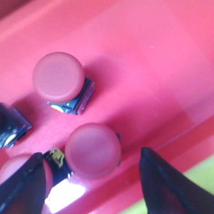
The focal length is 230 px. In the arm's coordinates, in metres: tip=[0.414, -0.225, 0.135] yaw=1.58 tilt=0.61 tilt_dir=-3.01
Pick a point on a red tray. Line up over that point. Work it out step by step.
Red tray: at (161, 60)
Going straight down, the gripper lands at: (100, 167)
Error right in the image ≈ 0.062 m
Error up in the image ≈ 0.104 m
Image right, in the arm's axes = (cos(yaw), sin(yaw)) = (cos(1.58), sin(1.58)) = (-0.009, 1.000)
Image up, in the arm's axes = (-sin(yaw), cos(yaw)) = (-1.000, -0.009)
Move = error right · image right + error up · image up = 0.062 · (-0.009, 1.000) + 0.104 · (-1.000, -0.009) = (-0.105, 0.061) m
New position = tip + move = (0.414, -0.225) + (-0.105, 0.061) = (0.309, -0.164) m
Distance to move = √((-0.105)² + 0.061²) = 0.121 m
Lined up already (within 0.02 m)? 0.121 ≥ 0.02, so no
